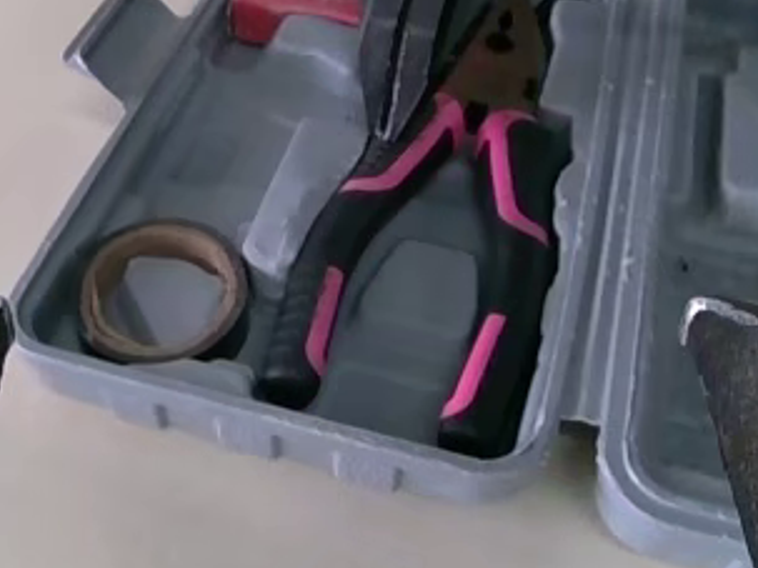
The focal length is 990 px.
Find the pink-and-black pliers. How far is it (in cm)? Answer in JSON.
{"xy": [484, 103], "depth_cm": 26.3}
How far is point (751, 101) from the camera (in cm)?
25.8
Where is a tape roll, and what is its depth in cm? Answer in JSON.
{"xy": [193, 243], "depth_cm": 23.8}
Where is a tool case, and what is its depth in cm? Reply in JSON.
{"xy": [694, 81], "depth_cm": 26.6}
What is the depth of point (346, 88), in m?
0.28
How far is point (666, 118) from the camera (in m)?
0.25
